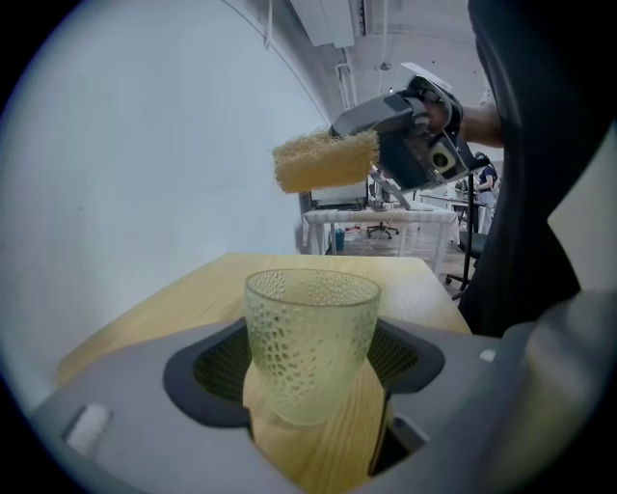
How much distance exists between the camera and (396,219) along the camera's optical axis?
2.701 feet

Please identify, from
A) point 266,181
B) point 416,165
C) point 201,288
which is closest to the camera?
point 416,165

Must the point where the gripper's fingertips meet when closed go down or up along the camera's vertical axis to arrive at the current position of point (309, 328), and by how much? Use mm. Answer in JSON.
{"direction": "up", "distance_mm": 23}

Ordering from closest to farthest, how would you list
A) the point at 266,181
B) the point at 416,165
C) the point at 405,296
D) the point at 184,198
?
the point at 416,165, the point at 405,296, the point at 184,198, the point at 266,181

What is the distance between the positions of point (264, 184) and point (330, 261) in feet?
1.823

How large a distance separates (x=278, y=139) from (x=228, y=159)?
45.6 centimetres

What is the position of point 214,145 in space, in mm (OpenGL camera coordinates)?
(-327, 356, -393)

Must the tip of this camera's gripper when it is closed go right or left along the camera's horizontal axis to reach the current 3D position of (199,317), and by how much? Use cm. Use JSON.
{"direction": "left", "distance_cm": 19.3}

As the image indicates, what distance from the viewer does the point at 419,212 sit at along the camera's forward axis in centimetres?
77.7

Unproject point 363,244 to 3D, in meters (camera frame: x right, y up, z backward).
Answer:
(0.889, 0.036, -2.218)

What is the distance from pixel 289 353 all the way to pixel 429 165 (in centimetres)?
21.4

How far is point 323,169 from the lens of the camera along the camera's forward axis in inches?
4.13

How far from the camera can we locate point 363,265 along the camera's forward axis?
304mm

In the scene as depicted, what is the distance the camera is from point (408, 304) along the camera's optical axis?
0.588ft

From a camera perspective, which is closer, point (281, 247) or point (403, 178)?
point (403, 178)

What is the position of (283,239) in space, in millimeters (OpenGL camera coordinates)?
(-150, 44, -888)

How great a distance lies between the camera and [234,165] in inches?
19.47

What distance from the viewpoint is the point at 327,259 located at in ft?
1.180

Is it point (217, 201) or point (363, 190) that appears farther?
point (363, 190)

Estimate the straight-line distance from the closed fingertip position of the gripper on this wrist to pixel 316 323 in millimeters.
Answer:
66

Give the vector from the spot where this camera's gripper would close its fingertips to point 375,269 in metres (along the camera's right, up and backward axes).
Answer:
(0.132, 0.006, -0.173)

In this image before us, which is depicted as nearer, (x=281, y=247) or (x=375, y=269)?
(x=375, y=269)

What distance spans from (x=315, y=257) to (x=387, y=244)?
2119 mm

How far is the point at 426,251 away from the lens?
5.816ft

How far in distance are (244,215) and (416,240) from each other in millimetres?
2641

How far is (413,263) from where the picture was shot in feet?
0.917

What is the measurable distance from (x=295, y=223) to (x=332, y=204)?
0.300 meters
